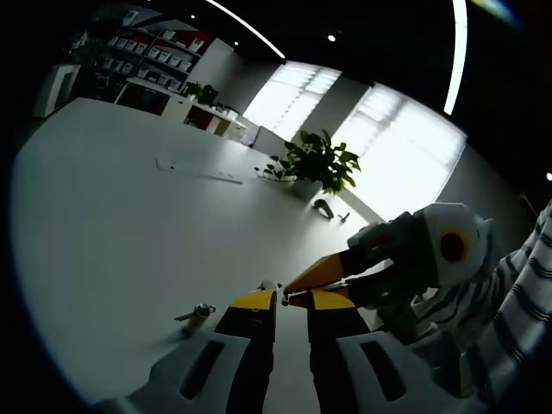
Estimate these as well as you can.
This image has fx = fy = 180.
Question: i need the depth for the spot at [169, 208]
A. 234.0 centimetres B. 115.2 centimetres C. 56.8 centimetres D. 28.0 centimetres
Answer: D.

Question: Is the spot at [180, 199] set back farther from the camera than the spot at [256, 316]?
A. Yes B. No
Answer: A.

Question: What distance separates the spot at [382, 144] from the camera?
A. 222.9 centimetres B. 105.8 centimetres C. 323.7 centimetres D. 153.6 centimetres
Answer: A.

Question: What's the distance from my viewpoint to the spot at [159, 147]?
A. 43.0 centimetres B. 202.2 centimetres C. 93.2 centimetres
Answer: A.

Question: Need depth of the spot at [145, 278] from the camera.
A. 15.7 centimetres B. 28.9 centimetres C. 8.5 centimetres D. 53.3 centimetres
Answer: A.

